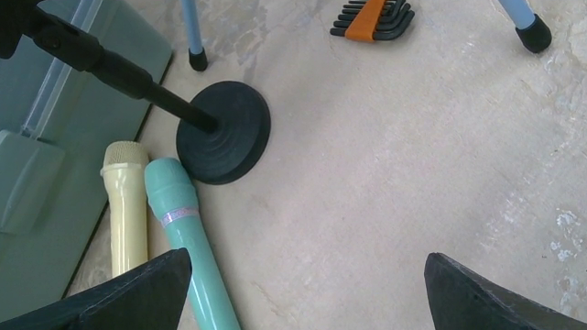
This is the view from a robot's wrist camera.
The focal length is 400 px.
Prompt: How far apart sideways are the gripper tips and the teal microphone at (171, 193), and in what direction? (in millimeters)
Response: 140 to the left

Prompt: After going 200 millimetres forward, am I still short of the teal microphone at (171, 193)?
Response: no

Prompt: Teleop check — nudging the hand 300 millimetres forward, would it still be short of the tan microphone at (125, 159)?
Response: no

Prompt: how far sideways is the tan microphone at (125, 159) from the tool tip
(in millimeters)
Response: 200 to the left

